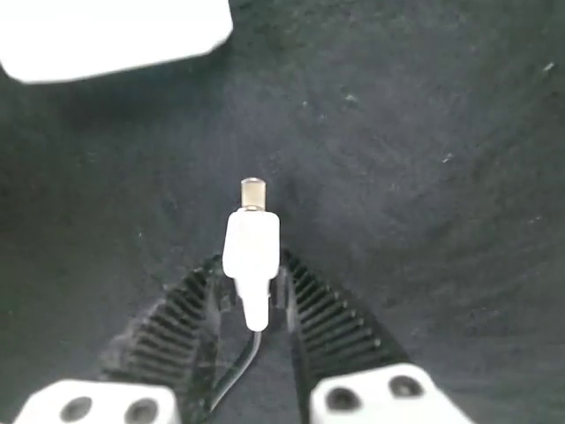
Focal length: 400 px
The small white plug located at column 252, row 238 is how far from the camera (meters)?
0.115 meters.
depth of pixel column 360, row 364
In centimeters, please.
8.4 centimeters.
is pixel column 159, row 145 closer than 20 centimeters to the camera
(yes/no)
Yes.
